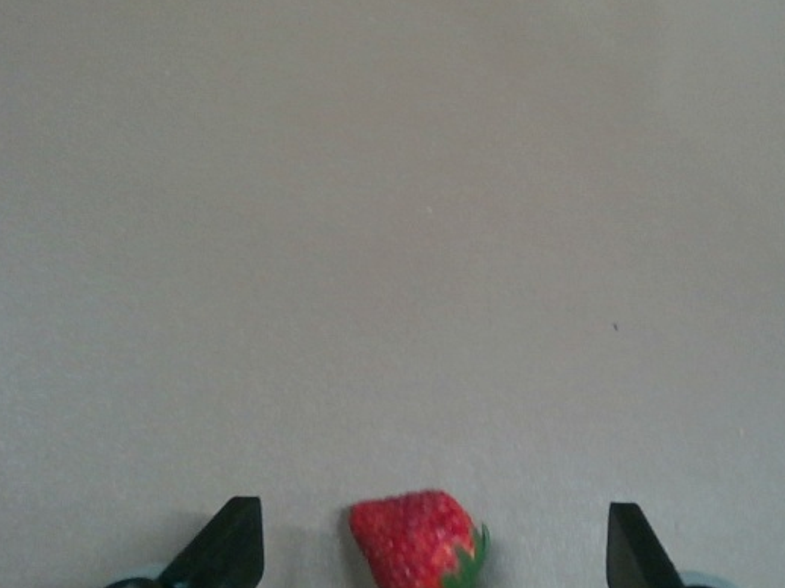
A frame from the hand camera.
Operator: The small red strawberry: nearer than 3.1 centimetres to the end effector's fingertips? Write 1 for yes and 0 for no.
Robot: 1
